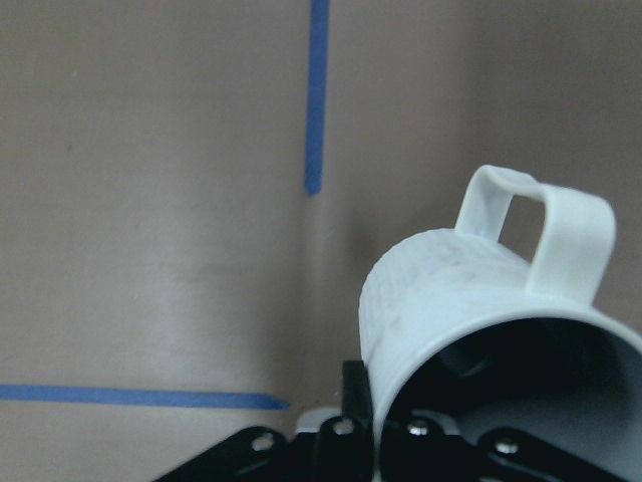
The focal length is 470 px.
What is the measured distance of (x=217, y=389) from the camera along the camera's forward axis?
0.947 feet

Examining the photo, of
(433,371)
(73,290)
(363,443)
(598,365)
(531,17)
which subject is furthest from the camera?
(73,290)

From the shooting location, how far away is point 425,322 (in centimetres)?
13.4

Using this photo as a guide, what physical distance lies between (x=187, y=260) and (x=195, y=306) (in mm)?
28

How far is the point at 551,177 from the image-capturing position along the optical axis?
0.870ft

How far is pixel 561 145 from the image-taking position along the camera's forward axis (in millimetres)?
262

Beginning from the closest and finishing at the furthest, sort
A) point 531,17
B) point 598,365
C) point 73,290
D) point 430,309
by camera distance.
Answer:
point 430,309, point 598,365, point 531,17, point 73,290

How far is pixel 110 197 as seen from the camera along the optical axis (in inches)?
10.63

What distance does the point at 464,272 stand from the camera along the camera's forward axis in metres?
0.155

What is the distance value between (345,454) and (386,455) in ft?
0.037

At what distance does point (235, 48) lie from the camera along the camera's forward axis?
0.839 ft

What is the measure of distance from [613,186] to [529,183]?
10.8cm

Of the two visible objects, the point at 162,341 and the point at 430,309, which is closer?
the point at 430,309

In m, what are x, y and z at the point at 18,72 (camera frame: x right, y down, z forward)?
(-0.173, -0.093, 0.259)

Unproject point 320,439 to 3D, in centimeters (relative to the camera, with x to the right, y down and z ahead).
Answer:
(-0.2, 4.6, 10.8)

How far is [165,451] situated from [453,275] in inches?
9.28

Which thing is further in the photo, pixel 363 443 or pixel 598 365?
pixel 598 365

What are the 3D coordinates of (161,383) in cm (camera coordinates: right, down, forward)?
(-10.4, 8.8, 28.9)

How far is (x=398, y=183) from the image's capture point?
10.51 inches

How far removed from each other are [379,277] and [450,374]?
0.056 m

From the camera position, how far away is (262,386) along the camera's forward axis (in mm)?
288

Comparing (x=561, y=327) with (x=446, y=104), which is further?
(x=446, y=104)
